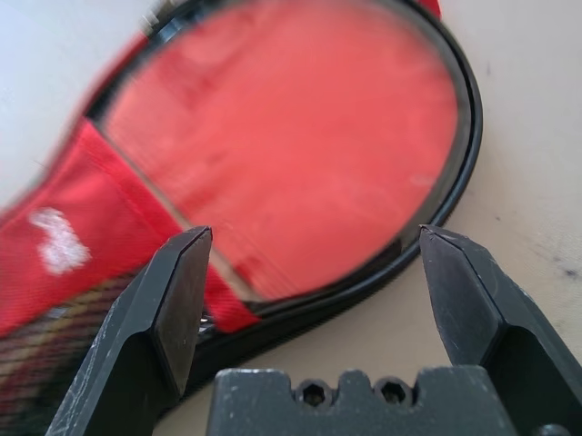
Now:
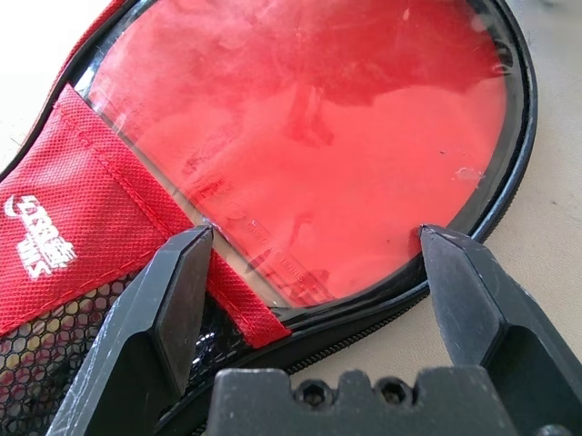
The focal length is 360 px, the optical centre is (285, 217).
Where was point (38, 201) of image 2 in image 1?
[62, 212]
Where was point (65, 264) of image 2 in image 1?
[81, 264]
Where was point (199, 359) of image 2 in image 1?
hidden
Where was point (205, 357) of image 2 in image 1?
hidden
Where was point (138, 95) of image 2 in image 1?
[145, 126]
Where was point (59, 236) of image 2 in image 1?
[78, 241]
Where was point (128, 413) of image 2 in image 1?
on the gripper
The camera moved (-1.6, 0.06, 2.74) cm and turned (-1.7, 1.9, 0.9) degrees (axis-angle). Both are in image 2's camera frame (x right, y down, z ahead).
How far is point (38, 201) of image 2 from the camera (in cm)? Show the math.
In image 1: (62, 212)
Lens distortion: small
Without the rotation = (62, 212) rotated by (1.7, -1.9, -0.9) degrees = (45, 205)
Shift in x = 45 − 38 = 7 px, too small to triangulate
Estimated depth ≈ 12.7 cm
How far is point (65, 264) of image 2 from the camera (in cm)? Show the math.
In image 1: (81, 264)
Lens distortion: small
Without the rotation = (81, 264) rotated by (1.7, -1.9, -0.9) degrees = (66, 257)
Shift in y = 257 − 264 = -7 px, too small to triangulate
Estimated depth ≈ 11.8 cm
